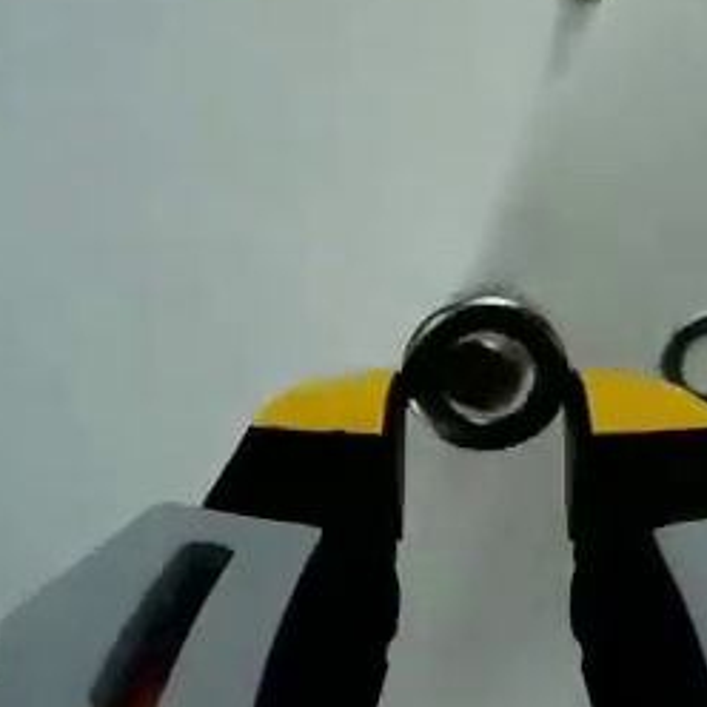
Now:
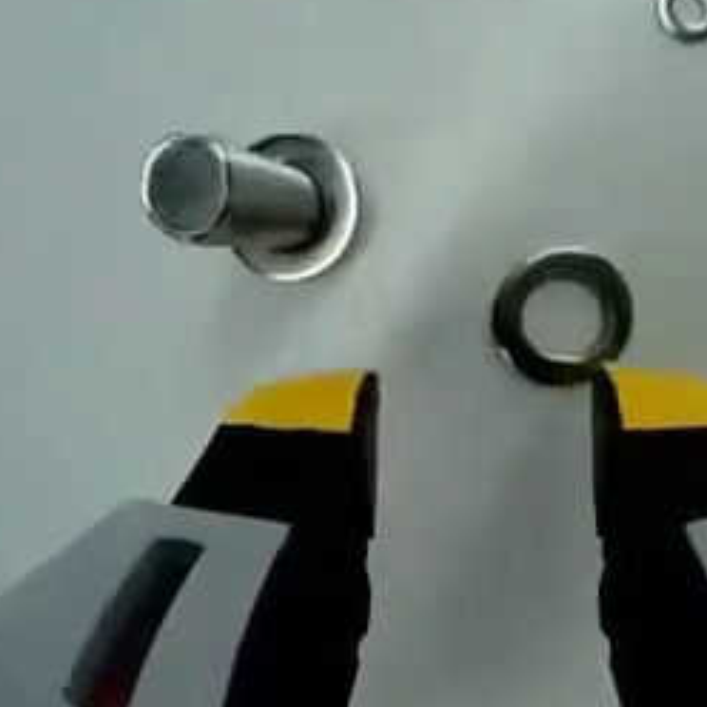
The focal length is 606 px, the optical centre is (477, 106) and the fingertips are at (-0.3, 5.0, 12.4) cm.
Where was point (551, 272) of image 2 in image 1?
[703, 328]
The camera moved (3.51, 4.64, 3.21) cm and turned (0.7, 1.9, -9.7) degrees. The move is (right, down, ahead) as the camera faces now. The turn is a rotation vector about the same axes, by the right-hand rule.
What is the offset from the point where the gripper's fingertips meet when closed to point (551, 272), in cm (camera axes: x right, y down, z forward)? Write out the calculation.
In image 1: (703, 328)
Lens distortion: too large to triangulate
Depth ≈ 15.0 cm
Right of the camera = (x - centre x) * depth / focal length = (551 - 477) * 15.0 / 606 = 1.8 cm
Down from the camera = (y - centre y) * depth / focal length = (272 - 106) * 15.0 / 606 = 4.1 cm
Offset = (right, down, depth) - fingertips = (1.8, 4.1, 15.0) - (-0.3, 5.0, 12.4) = (2.1, -0.9, 2.6) cm
Would the fingertips close on that exact spot? no
